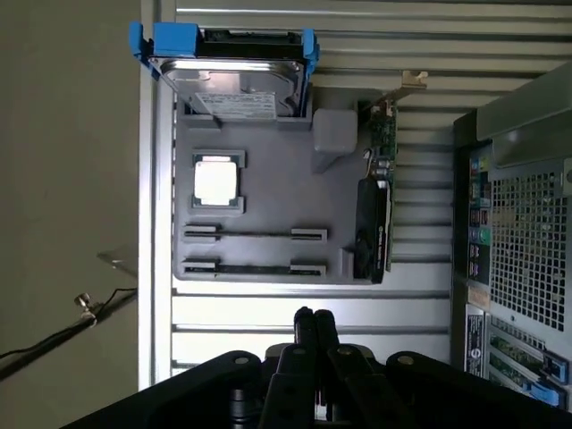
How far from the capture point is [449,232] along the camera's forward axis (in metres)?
0.375

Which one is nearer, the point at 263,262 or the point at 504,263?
the point at 504,263

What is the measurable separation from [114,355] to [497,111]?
4.474 feet

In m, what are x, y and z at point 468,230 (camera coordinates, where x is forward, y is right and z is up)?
(0.358, 0.187, -0.012)

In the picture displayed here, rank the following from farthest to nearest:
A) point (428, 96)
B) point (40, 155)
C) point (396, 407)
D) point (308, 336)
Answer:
point (40, 155)
point (428, 96)
point (308, 336)
point (396, 407)

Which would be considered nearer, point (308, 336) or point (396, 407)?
point (396, 407)

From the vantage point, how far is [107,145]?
46.90 inches

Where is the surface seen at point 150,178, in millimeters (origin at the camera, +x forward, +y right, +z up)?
(374, -144, 43)

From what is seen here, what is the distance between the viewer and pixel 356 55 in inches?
14.64

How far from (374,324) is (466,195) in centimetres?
16.6

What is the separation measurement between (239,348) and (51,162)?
3.820 feet

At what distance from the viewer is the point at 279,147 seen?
366 millimetres

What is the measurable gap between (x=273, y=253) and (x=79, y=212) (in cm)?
108.2

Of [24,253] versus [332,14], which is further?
[24,253]

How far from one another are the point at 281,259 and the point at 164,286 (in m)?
0.131

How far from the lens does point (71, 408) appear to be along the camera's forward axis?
1.254m

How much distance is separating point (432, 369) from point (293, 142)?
0.297m

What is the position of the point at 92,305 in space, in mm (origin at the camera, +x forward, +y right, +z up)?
(563, -311, -140)

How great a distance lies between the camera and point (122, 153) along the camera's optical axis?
1.189 meters

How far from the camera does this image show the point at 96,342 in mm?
1246

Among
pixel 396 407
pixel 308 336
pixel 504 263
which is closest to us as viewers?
pixel 396 407

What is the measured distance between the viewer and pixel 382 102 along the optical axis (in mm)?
297

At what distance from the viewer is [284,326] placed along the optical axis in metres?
0.378
